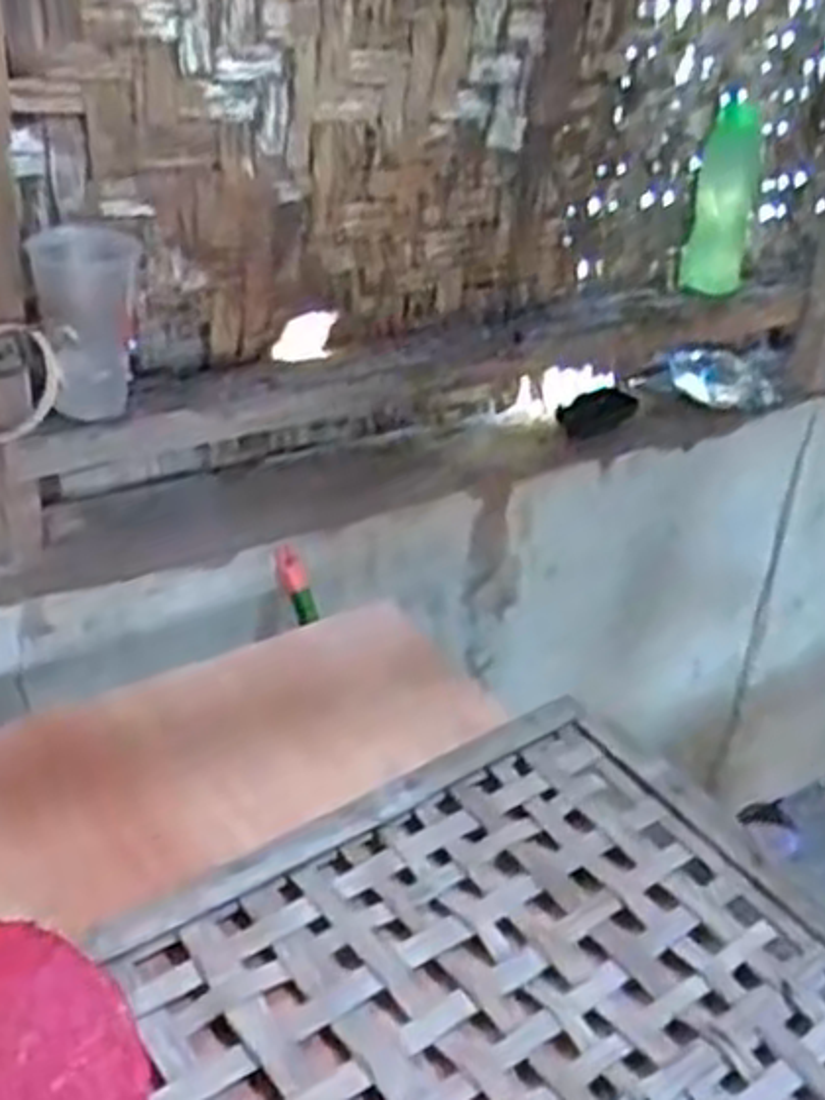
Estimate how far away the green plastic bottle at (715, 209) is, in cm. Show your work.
Endpoints: (746, 99), (705, 295)
Actual size ~ 23.1 cm
Size in the image = sqrt((746 - 705)**2 + (295 - 99)**2) = 200 px
Focal length ~ 1310 px
Distance = focal length * actual size / size in the image = 1310 * 23.1 / 200 = 151.3 cm
